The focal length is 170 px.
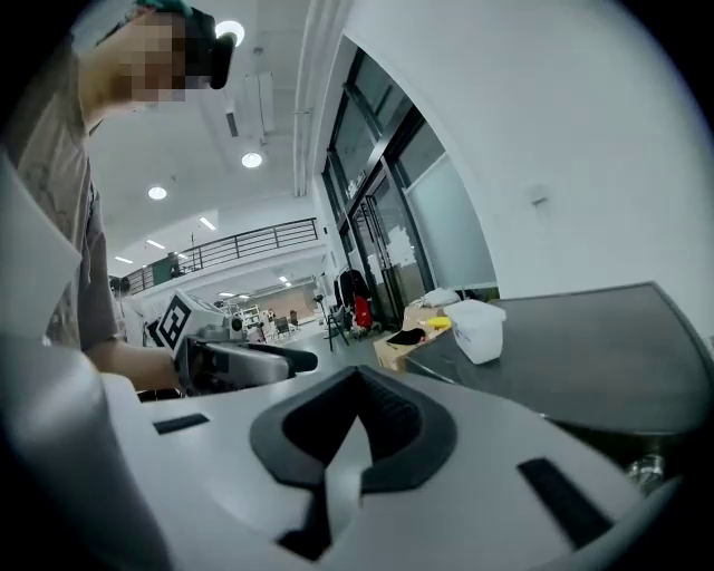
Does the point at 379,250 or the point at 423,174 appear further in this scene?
the point at 379,250

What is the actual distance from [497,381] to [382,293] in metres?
2.930

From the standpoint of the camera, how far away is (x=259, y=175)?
395.6 cm

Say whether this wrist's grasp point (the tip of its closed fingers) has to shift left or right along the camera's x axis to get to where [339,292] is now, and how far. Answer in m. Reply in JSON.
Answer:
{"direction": "left", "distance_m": 0.373}

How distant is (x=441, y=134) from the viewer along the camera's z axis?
86.5 centimetres

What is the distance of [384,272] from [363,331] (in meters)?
1.294

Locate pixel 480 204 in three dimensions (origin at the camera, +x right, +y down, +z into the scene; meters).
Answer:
(0.741, -0.474, 0.831)

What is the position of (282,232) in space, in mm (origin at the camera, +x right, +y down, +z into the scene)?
(-2304, -1546, 4794)

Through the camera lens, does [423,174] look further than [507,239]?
Yes

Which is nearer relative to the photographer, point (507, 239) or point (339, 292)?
point (507, 239)

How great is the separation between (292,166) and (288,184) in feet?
2.252

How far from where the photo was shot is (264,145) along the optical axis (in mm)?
3193

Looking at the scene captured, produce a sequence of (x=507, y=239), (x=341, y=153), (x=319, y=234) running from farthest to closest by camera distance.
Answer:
(x=319, y=234) > (x=341, y=153) > (x=507, y=239)

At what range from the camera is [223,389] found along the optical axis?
0.411ft

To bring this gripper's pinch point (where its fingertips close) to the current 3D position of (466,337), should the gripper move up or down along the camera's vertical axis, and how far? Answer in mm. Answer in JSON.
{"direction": "down", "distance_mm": 50}

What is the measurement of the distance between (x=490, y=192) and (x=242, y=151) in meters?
5.128

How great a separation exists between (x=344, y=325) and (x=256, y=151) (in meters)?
4.846

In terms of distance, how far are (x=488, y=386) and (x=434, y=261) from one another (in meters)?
1.732

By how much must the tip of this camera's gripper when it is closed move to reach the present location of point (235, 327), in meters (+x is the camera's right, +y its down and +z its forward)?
(-0.161, 0.008, 0.091)

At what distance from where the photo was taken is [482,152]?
2.249 ft

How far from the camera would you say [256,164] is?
11.328 feet

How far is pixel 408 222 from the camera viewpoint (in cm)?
185.2

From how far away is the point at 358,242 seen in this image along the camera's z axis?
340.7 centimetres

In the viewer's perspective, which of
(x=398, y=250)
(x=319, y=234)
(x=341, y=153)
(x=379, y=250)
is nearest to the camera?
(x=398, y=250)

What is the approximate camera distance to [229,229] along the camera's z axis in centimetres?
427.0

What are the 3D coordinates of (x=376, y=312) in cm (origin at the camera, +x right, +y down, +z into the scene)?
(37.6, 60.8, 334.5)

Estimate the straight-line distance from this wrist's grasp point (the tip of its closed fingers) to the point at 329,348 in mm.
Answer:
3384
